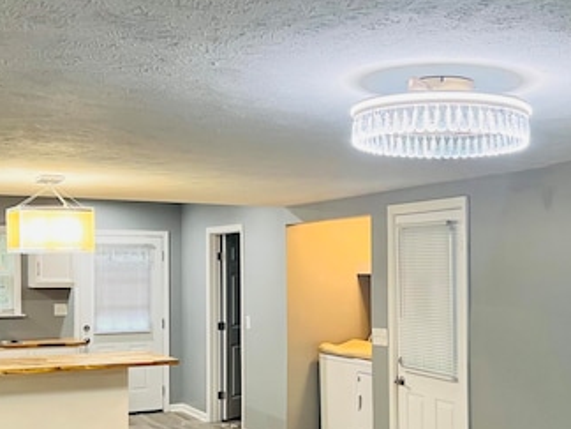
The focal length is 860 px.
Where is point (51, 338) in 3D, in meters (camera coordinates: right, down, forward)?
(-2.36, 1.27, 9.03)

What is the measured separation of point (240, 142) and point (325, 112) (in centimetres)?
78

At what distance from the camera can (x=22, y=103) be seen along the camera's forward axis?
114 inches

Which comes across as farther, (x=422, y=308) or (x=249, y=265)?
(x=249, y=265)

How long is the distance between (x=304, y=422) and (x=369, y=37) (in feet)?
18.6

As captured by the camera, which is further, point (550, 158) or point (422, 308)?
point (422, 308)

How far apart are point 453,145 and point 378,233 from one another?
10.5 feet

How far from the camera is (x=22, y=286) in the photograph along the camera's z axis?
8943 mm

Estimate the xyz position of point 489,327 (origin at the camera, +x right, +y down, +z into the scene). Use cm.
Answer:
(116, 64, 479)

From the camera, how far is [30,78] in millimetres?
2526

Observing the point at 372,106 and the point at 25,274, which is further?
the point at 25,274

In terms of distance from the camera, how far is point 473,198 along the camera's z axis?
4.99 metres

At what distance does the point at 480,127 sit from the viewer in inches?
96.9

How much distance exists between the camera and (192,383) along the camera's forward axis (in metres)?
9.38

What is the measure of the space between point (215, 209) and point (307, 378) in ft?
7.50

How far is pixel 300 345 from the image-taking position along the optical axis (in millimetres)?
7274

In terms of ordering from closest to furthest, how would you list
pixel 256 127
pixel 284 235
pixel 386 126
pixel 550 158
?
pixel 386 126, pixel 256 127, pixel 550 158, pixel 284 235

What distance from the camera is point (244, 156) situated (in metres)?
4.12

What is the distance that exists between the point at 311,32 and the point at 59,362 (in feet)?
17.3

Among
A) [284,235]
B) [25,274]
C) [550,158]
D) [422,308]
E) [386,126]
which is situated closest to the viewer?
[386,126]

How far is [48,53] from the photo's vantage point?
7.34 ft

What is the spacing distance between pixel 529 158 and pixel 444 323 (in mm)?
1455

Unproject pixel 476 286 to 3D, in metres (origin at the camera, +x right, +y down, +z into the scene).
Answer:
(1.11, 0.42, 4.92)
